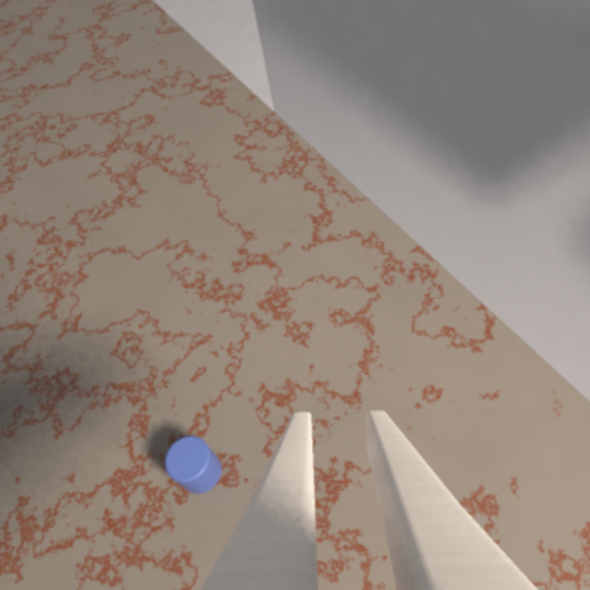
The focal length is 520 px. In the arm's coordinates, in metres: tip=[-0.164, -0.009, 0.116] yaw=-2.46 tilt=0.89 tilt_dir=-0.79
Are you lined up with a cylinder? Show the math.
Cylinder: pixel (193, 464)
Where the gripper would land if lowered vertically: (362, 549)
Offset right in the picture ≈ -0.093 m
Offset up in the picture ≈ 0.042 m
Picture right, in the arm's axes = (cos(yaw), sin(yaw)) = (cos(-2.46), sin(-2.46)) = (-0.777, -0.630)
Picture up, in the arm's axes = (-sin(yaw), cos(yaw)) = (0.630, -0.777)
Move = offset right × picture right + offset up × picture up = -0.093 × (-0.777, -0.630) + 0.042 × (0.630, -0.777) = (0.099, 0.026) m
New position = tip + move = (-0.164, -0.009) + (0.099, 0.026) = (-0.065, 0.017) m
Length of the move = √(0.099² + 0.026²) = 0.102 m
Lined up (within 0.02 m)? 0.102 ≥ 0.02, so no
